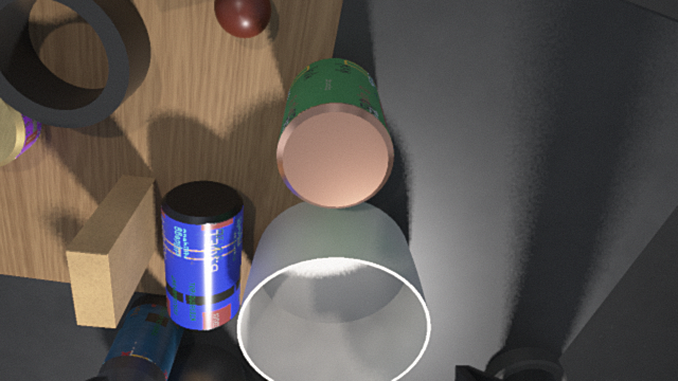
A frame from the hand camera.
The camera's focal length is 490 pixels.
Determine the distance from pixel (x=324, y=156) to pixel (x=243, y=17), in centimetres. 11 cm.
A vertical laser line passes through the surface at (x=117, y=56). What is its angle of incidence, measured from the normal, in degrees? 0 deg.
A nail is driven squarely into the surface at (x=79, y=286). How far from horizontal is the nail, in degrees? 90 deg.
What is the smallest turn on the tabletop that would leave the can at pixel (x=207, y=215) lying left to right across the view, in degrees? 83 deg.
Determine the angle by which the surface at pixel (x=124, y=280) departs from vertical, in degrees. 0 deg.
